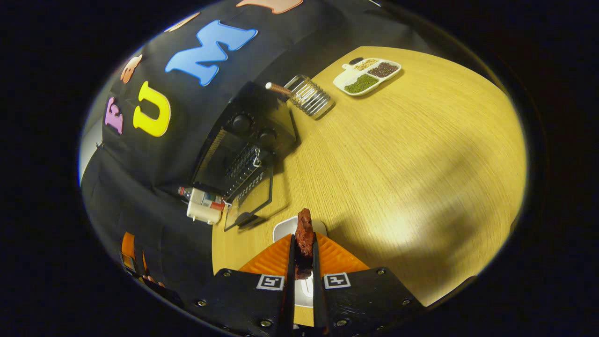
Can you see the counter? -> Yep
